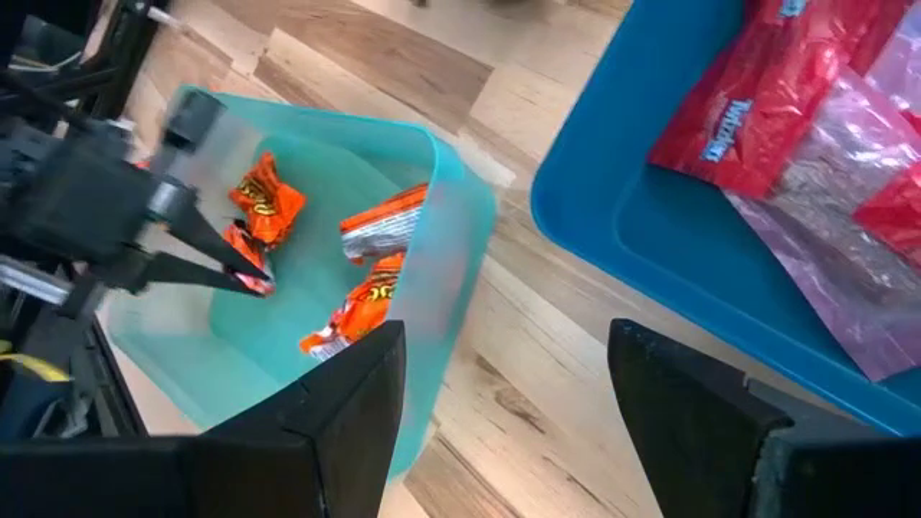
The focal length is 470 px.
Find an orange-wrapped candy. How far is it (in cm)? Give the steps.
Location: (266, 199)
Edges: (246, 218), (287, 185)
Apparent span = √((287 - 246)² + (218 - 185)²) = 53 px
True span ≈ 3.9 cm
Depth = focal length · true span / apparent span = 470 · 3.9 / 53 = 34.6 cm
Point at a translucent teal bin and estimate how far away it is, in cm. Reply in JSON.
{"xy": [209, 338], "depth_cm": 36.1}
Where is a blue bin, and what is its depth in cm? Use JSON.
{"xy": [631, 215], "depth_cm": 20.8}
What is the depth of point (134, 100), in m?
0.521
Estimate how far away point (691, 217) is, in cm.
19.6
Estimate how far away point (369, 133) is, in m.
0.269
